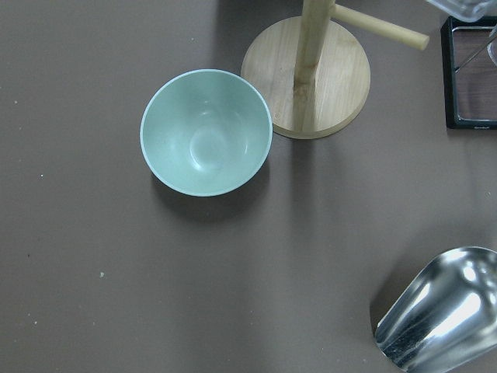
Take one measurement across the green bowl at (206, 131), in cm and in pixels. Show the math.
Actual size ≈ 13.3 cm
Edge pixels: (147, 162), (265, 103)
Size in the image = √((265 − 147)² + (162 − 103)²) = 132 px
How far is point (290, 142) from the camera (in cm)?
41.4
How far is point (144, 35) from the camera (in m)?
0.447
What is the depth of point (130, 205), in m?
0.410
